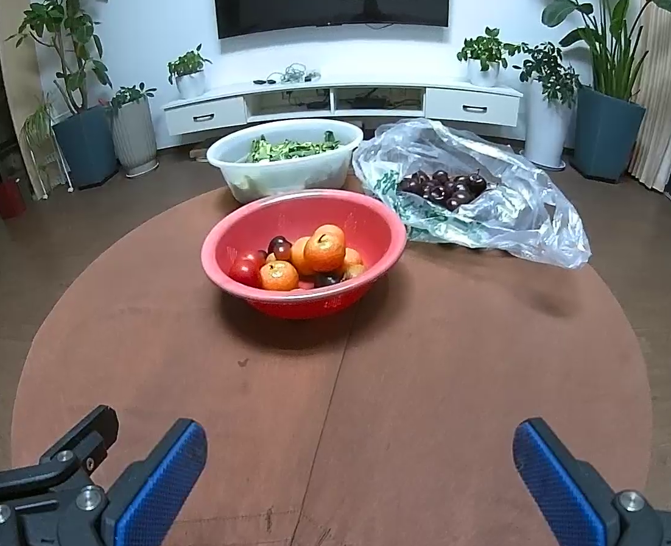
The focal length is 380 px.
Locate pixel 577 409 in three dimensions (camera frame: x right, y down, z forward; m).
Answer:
(0.191, 0.103, 0.234)

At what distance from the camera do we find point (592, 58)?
64.23 inches

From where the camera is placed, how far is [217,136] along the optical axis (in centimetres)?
225.5

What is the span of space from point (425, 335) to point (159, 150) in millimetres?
2651

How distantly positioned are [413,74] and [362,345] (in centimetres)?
215.2

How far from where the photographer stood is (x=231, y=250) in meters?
0.380

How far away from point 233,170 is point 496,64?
1.808 meters

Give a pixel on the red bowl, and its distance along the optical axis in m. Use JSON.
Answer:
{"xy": [248, 234], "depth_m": 0.404}

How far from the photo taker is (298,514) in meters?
0.196

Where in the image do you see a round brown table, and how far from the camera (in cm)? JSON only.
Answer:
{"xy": [419, 411], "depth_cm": 25.3}

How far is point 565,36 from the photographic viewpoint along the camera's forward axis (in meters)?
1.615

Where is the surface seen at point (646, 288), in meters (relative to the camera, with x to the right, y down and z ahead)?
(1.173, 0.020, 1.049)

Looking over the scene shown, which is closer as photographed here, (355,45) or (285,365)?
(285,365)

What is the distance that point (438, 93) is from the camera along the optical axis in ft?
5.732

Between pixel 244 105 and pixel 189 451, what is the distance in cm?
213.6

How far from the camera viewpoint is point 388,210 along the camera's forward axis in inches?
14.91

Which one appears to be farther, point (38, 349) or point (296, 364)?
point (38, 349)

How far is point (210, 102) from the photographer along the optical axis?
1905mm
